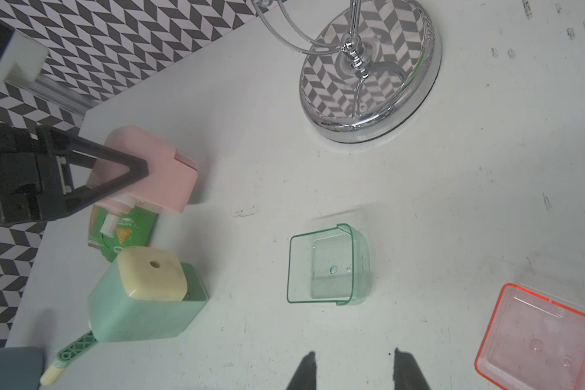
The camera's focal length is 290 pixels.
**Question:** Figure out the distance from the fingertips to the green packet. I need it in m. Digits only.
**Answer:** 0.365

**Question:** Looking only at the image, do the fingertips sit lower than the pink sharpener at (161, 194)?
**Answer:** yes

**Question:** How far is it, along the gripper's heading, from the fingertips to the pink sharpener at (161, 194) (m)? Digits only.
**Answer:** 0.216

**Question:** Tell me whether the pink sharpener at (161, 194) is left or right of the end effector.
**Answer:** left

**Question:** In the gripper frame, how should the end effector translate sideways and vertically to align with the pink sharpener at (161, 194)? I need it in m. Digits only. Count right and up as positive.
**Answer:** (-0.190, -0.050)

